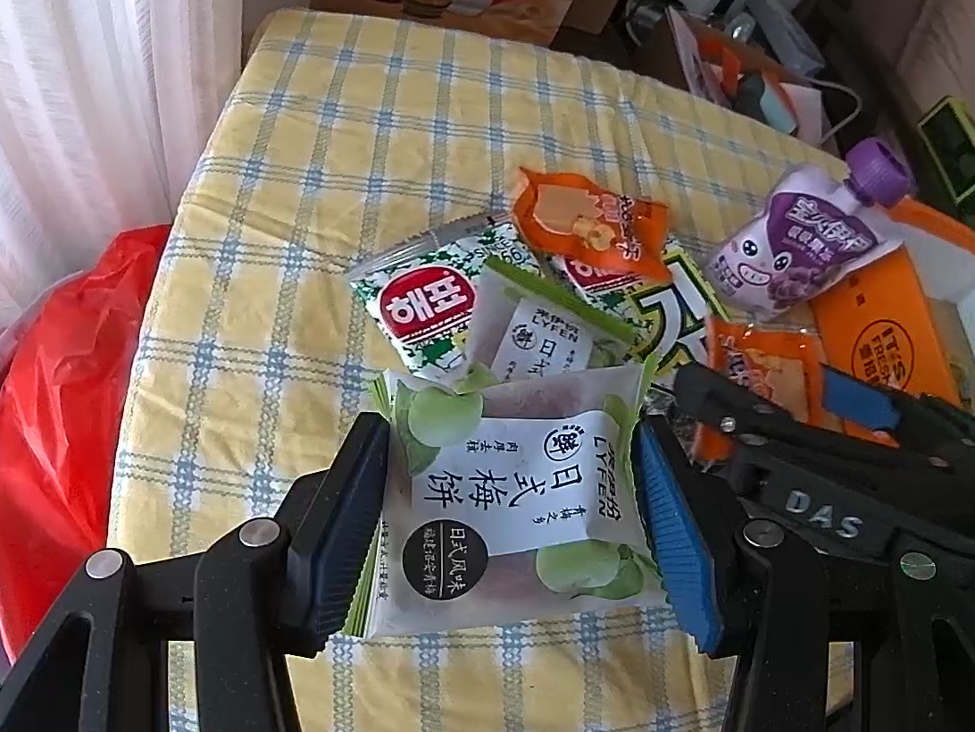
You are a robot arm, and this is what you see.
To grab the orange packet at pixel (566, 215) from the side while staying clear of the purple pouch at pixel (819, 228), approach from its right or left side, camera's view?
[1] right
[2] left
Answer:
2
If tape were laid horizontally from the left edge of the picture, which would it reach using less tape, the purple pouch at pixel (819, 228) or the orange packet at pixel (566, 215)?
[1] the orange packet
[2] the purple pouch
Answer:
1
